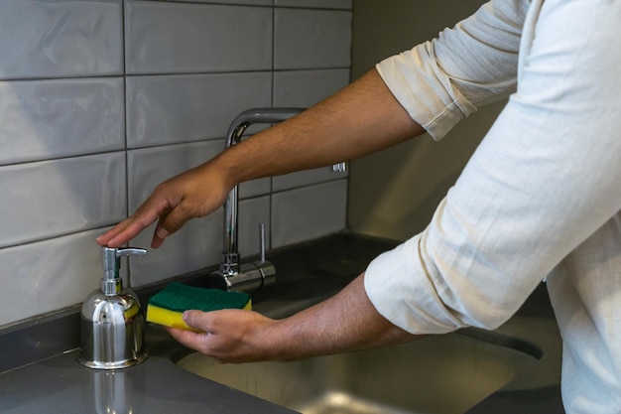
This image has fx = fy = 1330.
What depth would a depth sensor at the camera report for the point at (580, 217) in feet? No need to be exact.
Answer:
4 ft
What depth would a depth sensor at the camera report for the chrome faucet in feet? No need to be exact.
Answer:
6 ft
What depth would a depth sensor at the camera report for the stainless steel soap dispenser in feet? No need to be exact.
Answer:
5 ft
